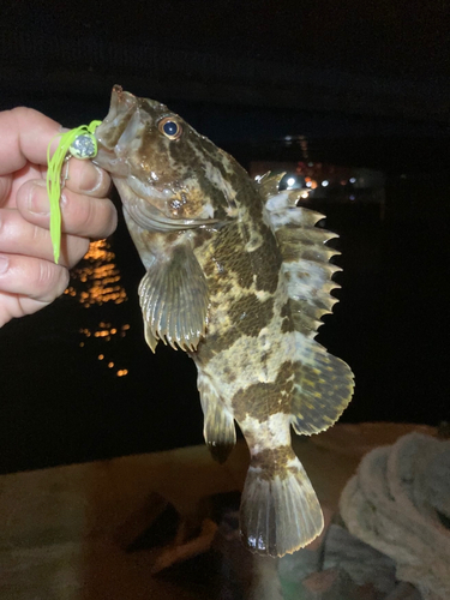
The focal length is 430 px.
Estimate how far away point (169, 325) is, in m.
0.169
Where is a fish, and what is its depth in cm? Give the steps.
Position in the image: (234, 305)
Opposite edges: (151, 100), (317, 535)
Size in pixels = √((317 - 151)² + (535 - 100)²) = 466 px
Physical size ≈ 19.9 cm
Distance from the camera = focal length × physical size / size in pixels = 430 × 19.9 / 466 = 18.4 cm
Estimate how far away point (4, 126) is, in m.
0.176
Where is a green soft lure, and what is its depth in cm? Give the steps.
Position in the image: (55, 162)
Opposite edges: (55, 262), (81, 125)
Size in pixels = √((81 - 55)² + (262 - 125)²) = 139 px
Physical size ≈ 5.1 cm
Distance from the camera = focal length × physical size / size in pixels = 430 × 5.1 / 139 = 15.8 cm
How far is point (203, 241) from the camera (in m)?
0.175
